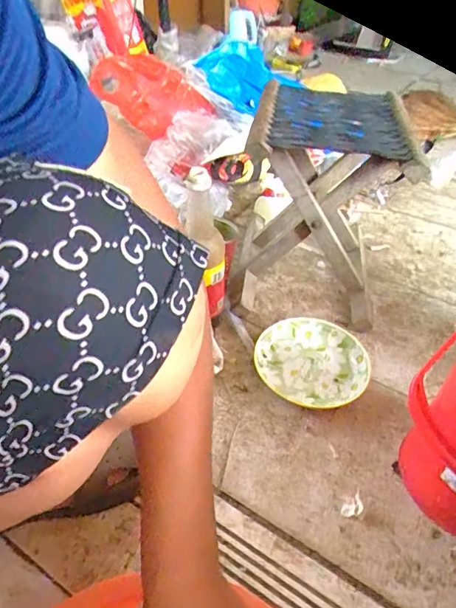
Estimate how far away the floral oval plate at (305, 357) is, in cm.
68.8
